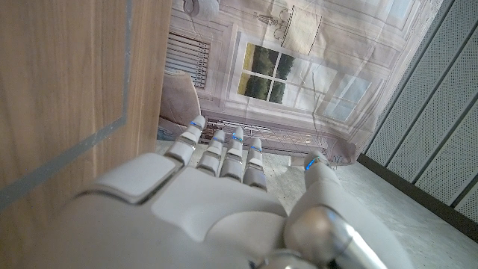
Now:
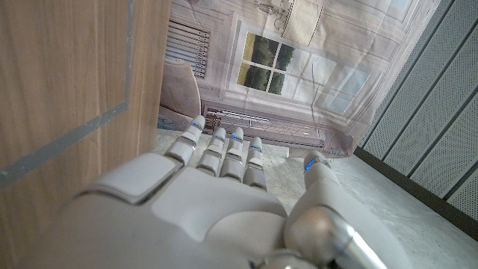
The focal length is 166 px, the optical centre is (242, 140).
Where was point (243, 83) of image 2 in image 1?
[244, 93]
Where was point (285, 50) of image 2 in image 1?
[285, 59]
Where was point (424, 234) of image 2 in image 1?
[434, 244]
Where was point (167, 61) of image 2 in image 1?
[167, 72]
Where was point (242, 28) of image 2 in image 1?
[242, 38]
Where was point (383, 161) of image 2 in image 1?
[387, 168]
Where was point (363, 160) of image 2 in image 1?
[366, 167]
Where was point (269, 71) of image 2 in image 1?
[269, 80]
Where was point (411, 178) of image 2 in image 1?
[416, 185]
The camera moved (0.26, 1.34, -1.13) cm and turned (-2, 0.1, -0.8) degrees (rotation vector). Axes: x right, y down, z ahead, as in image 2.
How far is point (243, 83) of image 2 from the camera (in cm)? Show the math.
Match in image 1: (244, 93)
Lens distortion: small
Corrected for the turn = (244, 93) rotated by (2, -0.1, 0.8) degrees = (244, 87)
Parallax in y = 87 - 83 = 4 px, too small to triangulate
Depth by eye: about 63.2 cm
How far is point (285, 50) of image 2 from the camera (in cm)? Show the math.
Match in image 1: (285, 59)
Lens distortion: small, but non-square pixels can throw off triangulation
Depth by eye: about 60.3 cm
